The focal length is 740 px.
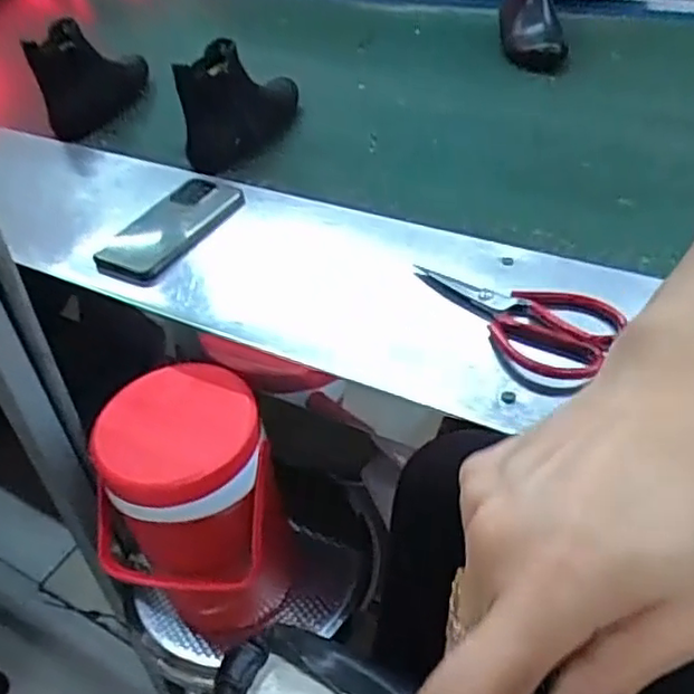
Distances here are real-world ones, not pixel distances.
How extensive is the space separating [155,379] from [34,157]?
48.7cm

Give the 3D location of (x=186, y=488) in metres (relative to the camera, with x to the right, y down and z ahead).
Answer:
(-0.130, 0.114, 0.592)

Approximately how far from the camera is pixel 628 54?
1.12m

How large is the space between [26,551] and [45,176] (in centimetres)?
83.6

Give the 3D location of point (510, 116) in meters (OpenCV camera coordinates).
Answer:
(0.225, -0.318, 1.015)

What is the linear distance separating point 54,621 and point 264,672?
1191 mm

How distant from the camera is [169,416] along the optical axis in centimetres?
64.8

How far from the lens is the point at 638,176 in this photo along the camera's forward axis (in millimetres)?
1001

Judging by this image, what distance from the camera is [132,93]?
3.830 ft

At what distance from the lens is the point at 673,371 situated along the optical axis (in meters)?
0.22

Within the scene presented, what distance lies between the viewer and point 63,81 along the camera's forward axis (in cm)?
102.7

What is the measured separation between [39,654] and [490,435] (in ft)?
3.48

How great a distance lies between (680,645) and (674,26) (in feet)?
4.05

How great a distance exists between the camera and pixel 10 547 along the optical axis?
4.768 feet

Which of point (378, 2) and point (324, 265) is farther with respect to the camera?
point (378, 2)

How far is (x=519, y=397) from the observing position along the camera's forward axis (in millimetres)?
580

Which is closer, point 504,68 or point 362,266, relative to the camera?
point 362,266

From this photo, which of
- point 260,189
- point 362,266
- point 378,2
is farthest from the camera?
point 378,2

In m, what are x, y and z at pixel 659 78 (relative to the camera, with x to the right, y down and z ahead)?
(0.454, -0.389, 1.067)

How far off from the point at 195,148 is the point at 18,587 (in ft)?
3.06

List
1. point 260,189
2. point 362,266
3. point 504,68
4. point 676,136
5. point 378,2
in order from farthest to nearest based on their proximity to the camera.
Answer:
point 378,2
point 504,68
point 676,136
point 260,189
point 362,266

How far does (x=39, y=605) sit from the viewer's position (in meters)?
1.36

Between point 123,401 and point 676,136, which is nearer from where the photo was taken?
point 123,401
